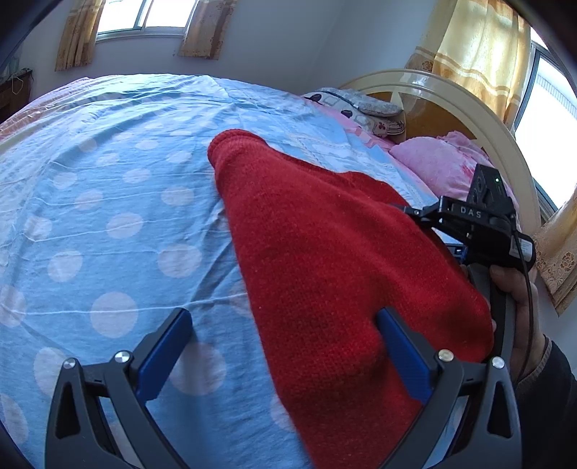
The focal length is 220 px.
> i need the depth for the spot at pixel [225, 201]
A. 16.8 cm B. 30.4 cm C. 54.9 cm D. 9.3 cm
A. 16.8 cm
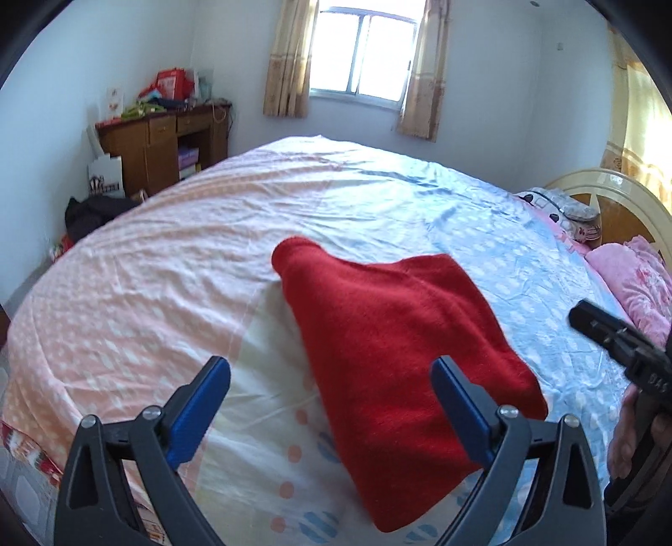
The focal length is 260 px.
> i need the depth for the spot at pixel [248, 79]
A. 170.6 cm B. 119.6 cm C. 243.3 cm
A. 170.6 cm
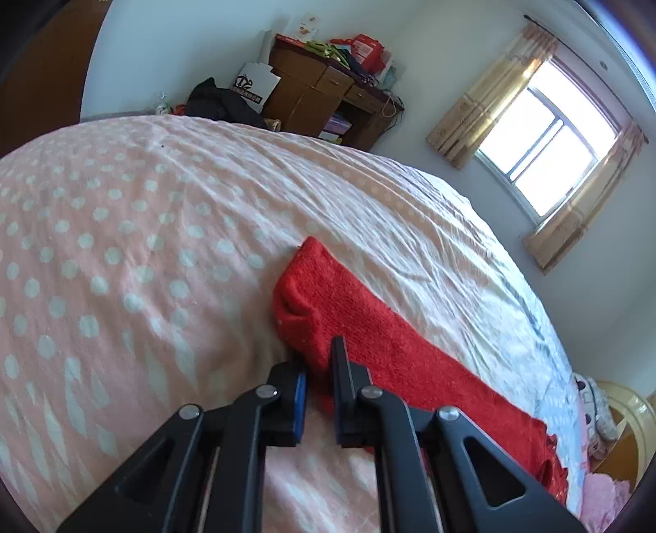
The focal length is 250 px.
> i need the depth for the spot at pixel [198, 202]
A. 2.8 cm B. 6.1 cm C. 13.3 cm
C. 13.3 cm
